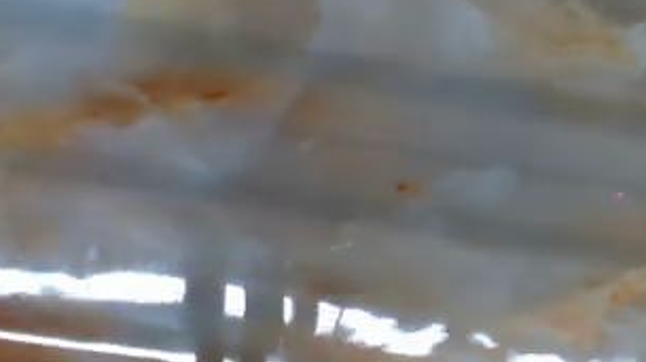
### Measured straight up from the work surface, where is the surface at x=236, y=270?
0.0 inches

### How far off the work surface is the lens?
7.0 inches

